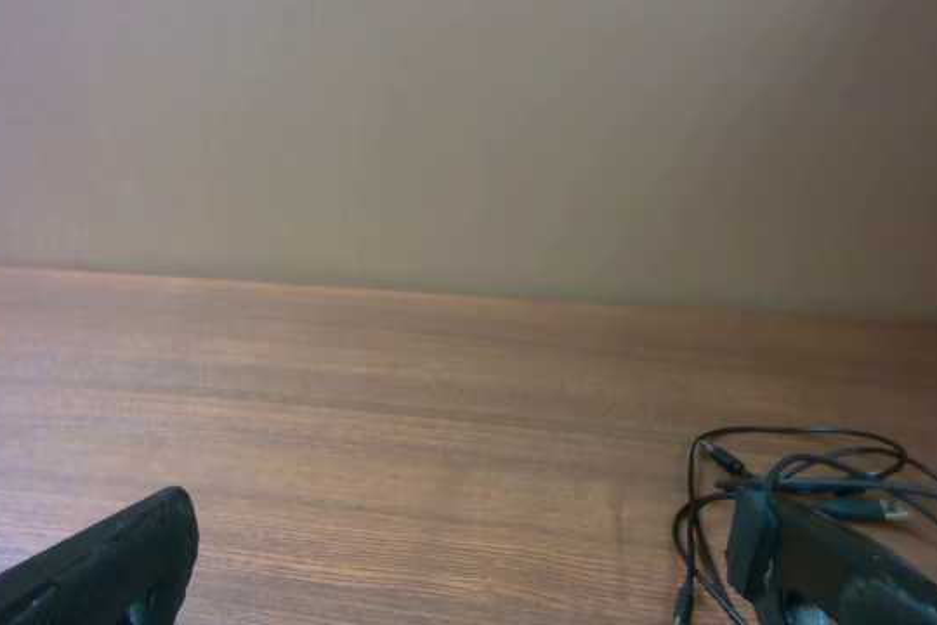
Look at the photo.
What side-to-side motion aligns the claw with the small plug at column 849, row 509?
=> Right 0.234 m
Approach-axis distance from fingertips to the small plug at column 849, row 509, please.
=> 0.195 m
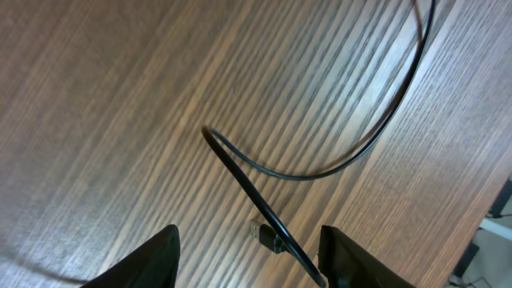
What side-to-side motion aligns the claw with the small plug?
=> Right 0.007 m
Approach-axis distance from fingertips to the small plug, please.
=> 0.068 m
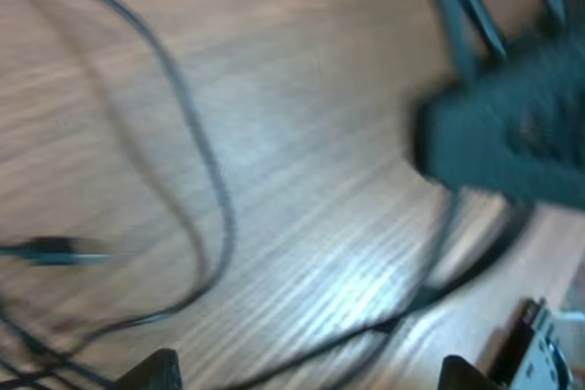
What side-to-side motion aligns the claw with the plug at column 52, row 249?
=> Left 0.114 m
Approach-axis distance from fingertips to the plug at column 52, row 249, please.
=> 0.108 m
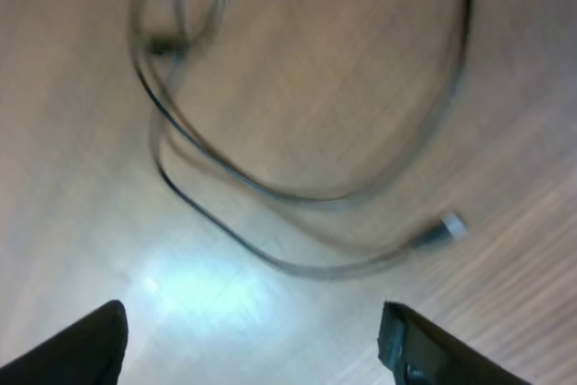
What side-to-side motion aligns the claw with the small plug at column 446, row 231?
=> Right 0.103 m
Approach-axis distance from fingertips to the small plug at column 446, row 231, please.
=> 0.093 m
